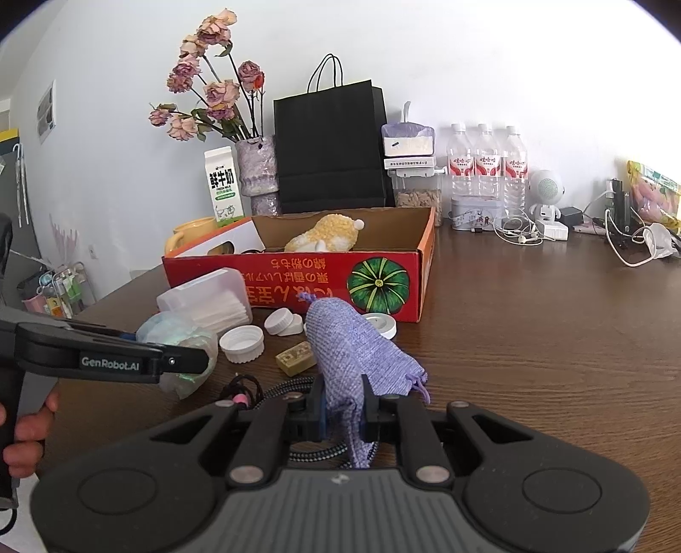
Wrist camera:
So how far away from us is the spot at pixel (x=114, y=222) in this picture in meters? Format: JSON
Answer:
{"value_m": 1.138}
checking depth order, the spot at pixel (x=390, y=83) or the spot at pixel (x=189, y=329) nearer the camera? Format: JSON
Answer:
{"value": "spot at pixel (x=189, y=329)"}
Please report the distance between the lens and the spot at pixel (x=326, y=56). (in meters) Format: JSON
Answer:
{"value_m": 0.556}
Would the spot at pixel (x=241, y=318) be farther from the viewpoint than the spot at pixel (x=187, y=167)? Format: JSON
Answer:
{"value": false}
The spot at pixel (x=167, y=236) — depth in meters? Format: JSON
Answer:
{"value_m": 1.053}
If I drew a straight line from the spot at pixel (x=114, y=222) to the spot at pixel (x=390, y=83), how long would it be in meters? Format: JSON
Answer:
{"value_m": 1.277}
